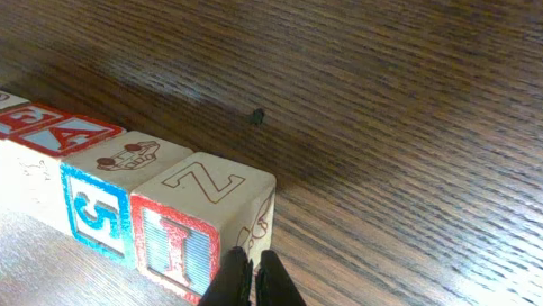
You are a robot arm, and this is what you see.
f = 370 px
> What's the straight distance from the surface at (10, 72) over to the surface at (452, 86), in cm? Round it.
18cm
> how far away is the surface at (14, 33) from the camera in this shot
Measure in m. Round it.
0.14m
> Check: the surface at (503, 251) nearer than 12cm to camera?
Yes
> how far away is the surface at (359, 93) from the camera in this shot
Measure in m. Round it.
0.09m
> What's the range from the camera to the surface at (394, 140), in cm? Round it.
9cm
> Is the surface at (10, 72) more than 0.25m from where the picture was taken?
No
